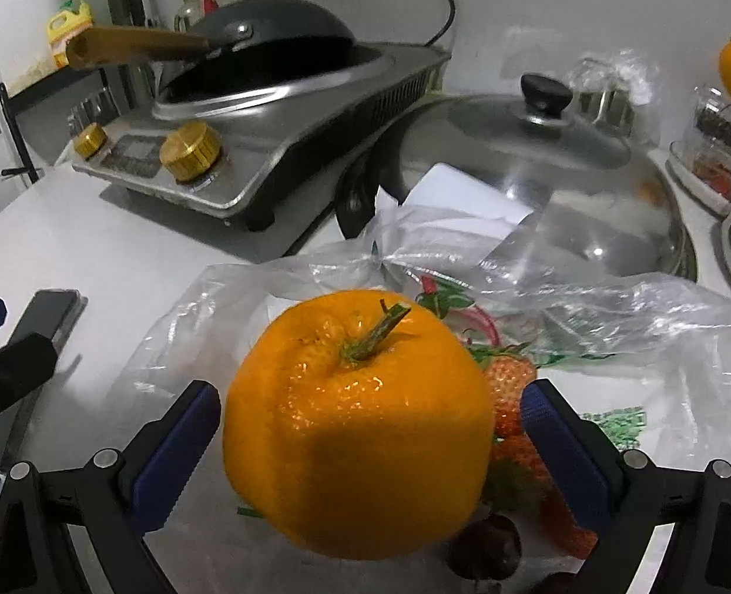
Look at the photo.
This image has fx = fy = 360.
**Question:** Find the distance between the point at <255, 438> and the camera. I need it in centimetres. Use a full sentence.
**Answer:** The point at <255, 438> is at a depth of 8.7 cm.

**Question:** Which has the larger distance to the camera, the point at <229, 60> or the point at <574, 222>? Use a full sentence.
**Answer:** Of the two, the point at <229, 60> and the point at <574, 222>, the farther is the point at <229, 60>.

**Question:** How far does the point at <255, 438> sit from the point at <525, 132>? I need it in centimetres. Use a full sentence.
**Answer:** Measured in 3D, the distance from the point at <525, 132> to the point at <255, 438> is 24.5 cm.

